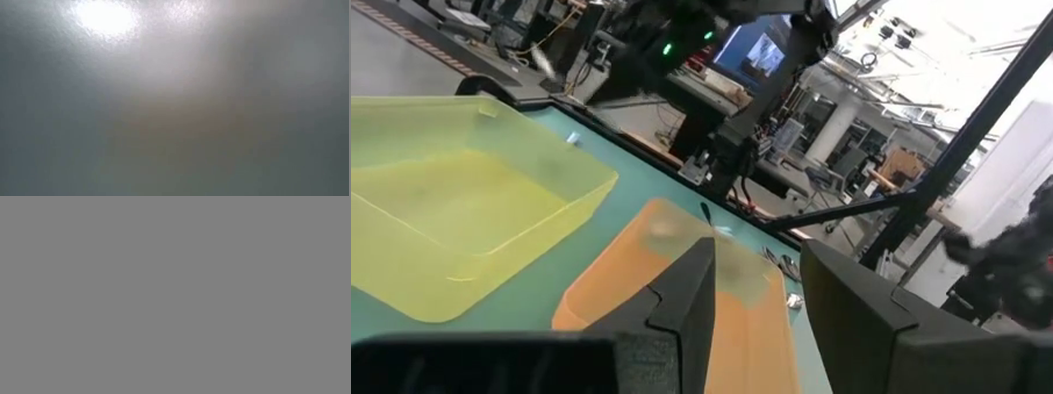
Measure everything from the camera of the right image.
> Please say distance from gripper finger tip until the yellow tray near [467, 202]. (in meters) Reply in plain English.
Close to 0.390m.
